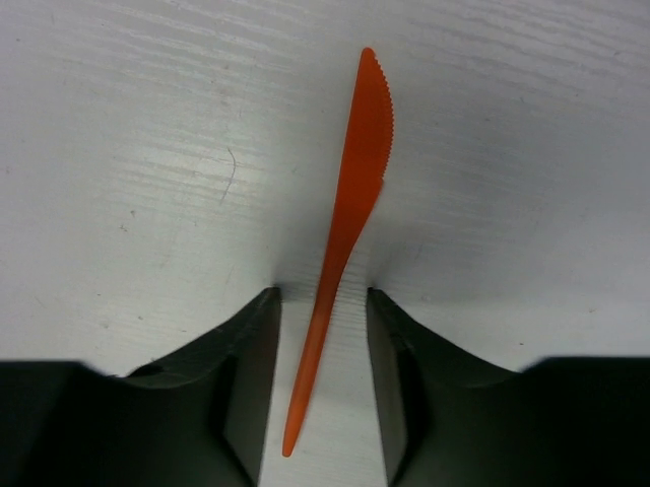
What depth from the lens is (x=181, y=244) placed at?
140mm

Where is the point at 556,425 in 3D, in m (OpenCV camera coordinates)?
(0.019, 0.015, 0.032)

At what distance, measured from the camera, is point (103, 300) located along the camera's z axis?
0.16m

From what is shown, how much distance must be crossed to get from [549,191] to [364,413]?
4.95 inches

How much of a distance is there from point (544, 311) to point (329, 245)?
0.278ft

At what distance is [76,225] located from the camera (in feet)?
0.45

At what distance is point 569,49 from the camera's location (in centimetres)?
10.1

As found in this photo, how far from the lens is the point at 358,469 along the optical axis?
0.698 feet

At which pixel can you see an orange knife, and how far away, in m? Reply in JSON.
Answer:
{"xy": [355, 194], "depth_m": 0.126}

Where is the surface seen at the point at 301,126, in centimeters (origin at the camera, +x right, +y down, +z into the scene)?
(-0.6, -3.3, 11.5)

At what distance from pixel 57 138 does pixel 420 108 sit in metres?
0.11

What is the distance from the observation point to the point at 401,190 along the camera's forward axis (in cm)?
12.5

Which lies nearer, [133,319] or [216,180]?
[216,180]

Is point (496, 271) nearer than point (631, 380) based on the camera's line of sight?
No

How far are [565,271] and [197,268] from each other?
0.426 ft

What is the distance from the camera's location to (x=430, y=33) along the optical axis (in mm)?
101

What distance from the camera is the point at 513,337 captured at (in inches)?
6.12

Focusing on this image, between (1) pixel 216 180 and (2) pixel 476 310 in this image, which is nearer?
(1) pixel 216 180
